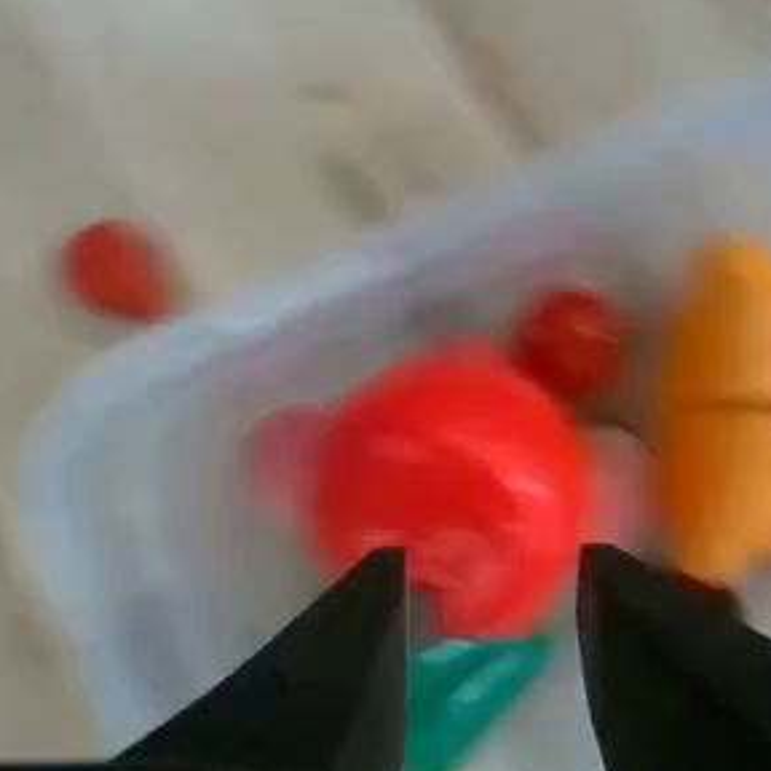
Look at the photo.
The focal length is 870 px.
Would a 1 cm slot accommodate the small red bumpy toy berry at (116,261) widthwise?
no

